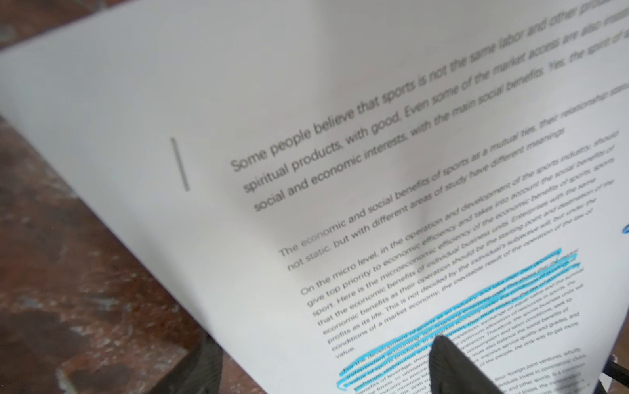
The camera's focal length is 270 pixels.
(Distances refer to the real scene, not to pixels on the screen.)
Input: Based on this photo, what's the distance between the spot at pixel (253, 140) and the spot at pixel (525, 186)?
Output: It's about 108 millimetres.
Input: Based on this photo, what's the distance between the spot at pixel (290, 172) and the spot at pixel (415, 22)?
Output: It's about 49 millimetres.
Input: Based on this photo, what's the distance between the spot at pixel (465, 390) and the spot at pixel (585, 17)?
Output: It's about 109 millimetres.
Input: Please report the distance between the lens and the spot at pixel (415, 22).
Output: It's 68 millimetres away.
